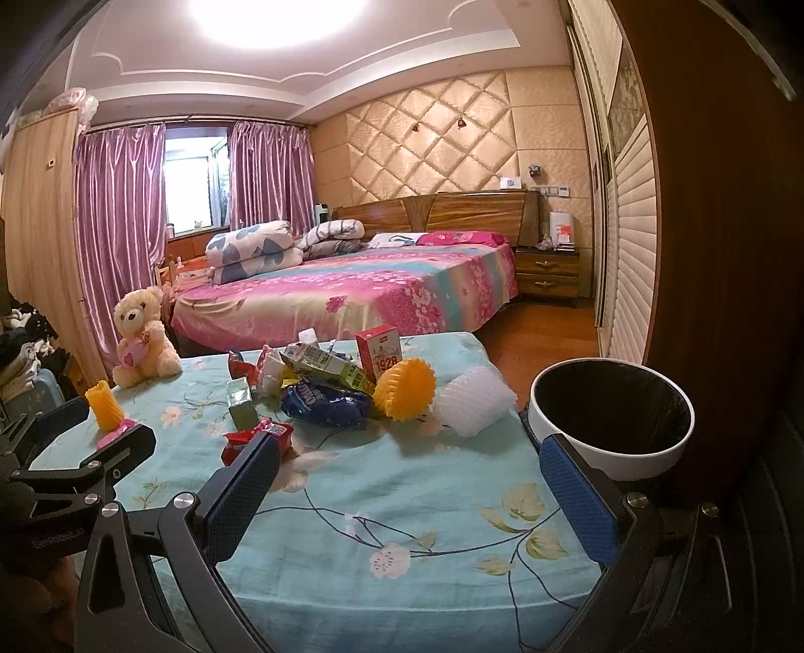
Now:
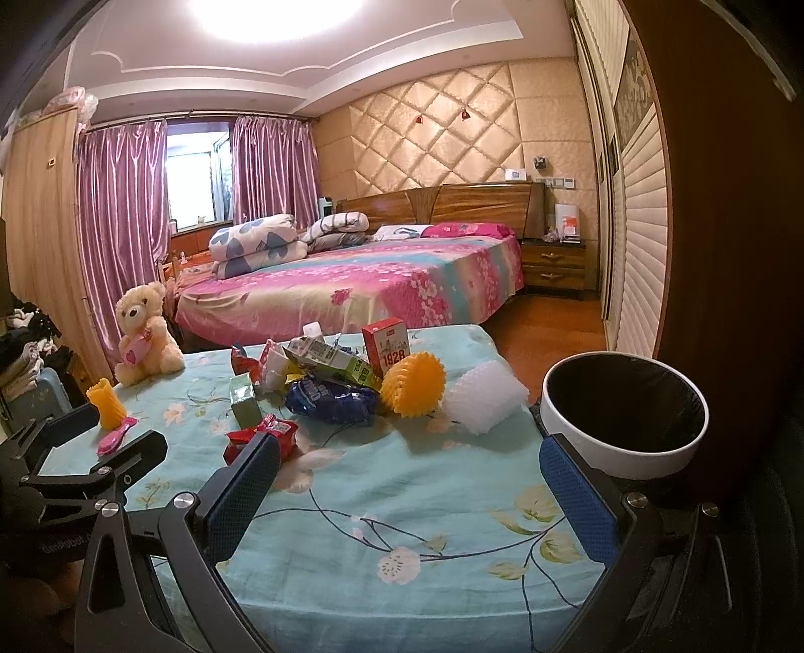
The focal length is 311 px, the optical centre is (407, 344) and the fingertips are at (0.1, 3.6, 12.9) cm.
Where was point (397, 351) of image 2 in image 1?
[390, 357]
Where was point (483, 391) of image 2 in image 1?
[472, 395]
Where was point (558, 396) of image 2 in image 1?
[546, 400]
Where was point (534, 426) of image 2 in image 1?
[522, 429]
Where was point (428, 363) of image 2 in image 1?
[419, 369]
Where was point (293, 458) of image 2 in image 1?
[288, 460]
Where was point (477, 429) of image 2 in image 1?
[466, 432]
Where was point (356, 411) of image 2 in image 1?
[350, 414]
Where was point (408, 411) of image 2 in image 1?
[399, 414]
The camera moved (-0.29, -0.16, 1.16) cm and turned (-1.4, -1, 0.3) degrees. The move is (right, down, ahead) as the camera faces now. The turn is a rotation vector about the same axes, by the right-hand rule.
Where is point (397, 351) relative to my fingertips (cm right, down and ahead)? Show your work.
In image 1: (390, 357)
Lens distortion: small
With the camera's turn undone = (390, 357) rotated by (1.4, 1, -0.3) degrees = (395, 349)
Shift in x = 395 - 397 = -2 px, too small to triangulate
Estimated depth ≈ 36.3 cm
Right of the camera = (x - centre x) × depth / focal length = (397 - 407) × 36.3 / 311 = -1.2 cm
Down from the camera = (y - centre y) × depth / focal length = (351 - 344) × 36.3 / 311 = 0.8 cm
Offset = (right, down, depth) - fingertips = (-1.2, 0.8, 36.3) - (0.1, 3.6, 12.9) = (-1.3, -2.8, 23.4) cm
Is that point where the fingertips would close? no
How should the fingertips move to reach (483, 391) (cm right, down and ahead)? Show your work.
In image 1: (472, 395)
Lens distortion: small
With the camera's turn undone = (472, 395) rotated by (1.4, 1, -0.3) degrees = (478, 387)
Shift in x = 478 - 483 = -5 px, too small to triangulate
Estimated depth ≈ 26.7 cm
Right of the camera ≈ 6.7 cm
Down from the camera ≈ 4.1 cm
Offset = (right, down, depth) - fingertips = (6.7, 4.1, 26.7) - (0.1, 3.6, 12.9) = (6.6, 0.5, 13.8) cm
Is that point where the fingertips would close? no
